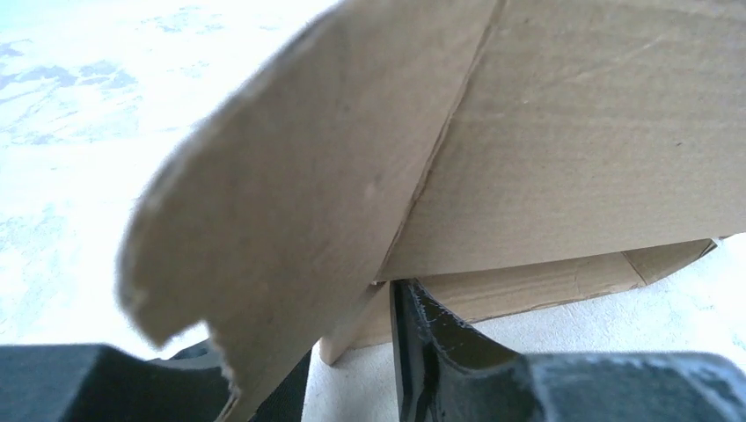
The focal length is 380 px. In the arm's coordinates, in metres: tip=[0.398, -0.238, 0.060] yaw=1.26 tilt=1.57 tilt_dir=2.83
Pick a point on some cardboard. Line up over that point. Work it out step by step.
Cardboard: at (490, 294)
Spot straight below the gripper: (355, 326)
Gap right in the picture ≈ 0.068 m
Gap up in the picture ≈ 0.017 m
Picture right, in the arm's axes = (cos(yaw), sin(yaw)) = (cos(1.26), sin(1.26)) = (0.306, 0.952)
Picture up, in the arm's axes = (-sin(yaw), cos(yaw)) = (-0.952, 0.306)
Move = gap right × picture right + gap up × picture up = 0.068 × (0.306, 0.952) + 0.017 × (-0.952, 0.306) = (0.005, 0.070) m
Target = tip + move = (0.398, -0.238) + (0.005, 0.070) = (0.403, -0.168) m
Distance to move = √(0.005² + 0.070²) = 0.070 m
Lined up before moving (within 0.02 m)? 0.070 ≥ 0.02, so no
